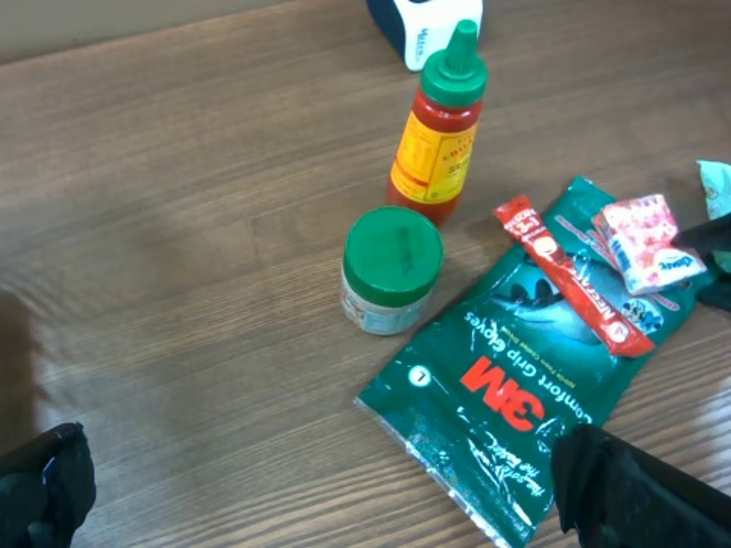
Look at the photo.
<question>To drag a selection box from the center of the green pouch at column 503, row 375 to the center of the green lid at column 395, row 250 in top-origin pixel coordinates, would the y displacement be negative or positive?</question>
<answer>negative</answer>
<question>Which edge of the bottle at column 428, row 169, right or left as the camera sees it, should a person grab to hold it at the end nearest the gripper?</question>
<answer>left</answer>
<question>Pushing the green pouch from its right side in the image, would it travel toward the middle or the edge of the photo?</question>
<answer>the middle</answer>
